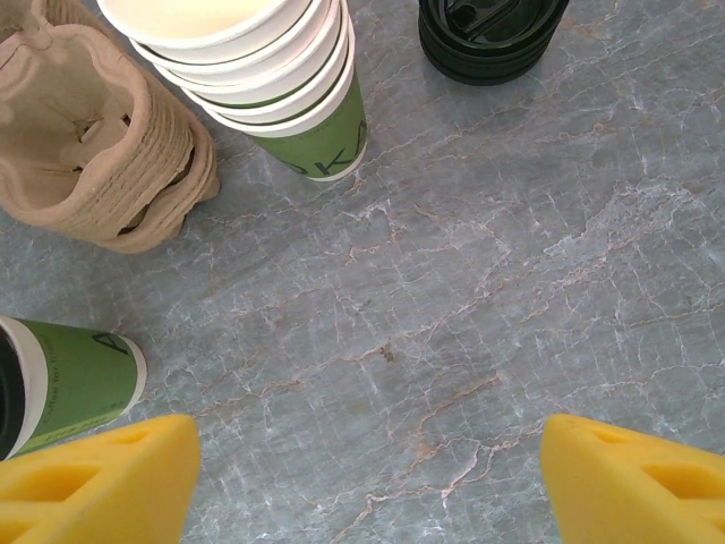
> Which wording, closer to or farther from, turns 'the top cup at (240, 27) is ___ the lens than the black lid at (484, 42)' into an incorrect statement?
farther from
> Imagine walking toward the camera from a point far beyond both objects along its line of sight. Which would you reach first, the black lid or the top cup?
the black lid
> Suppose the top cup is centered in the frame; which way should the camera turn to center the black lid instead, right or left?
right
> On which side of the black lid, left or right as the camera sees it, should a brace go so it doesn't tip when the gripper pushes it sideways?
right
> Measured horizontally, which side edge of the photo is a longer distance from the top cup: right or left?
right
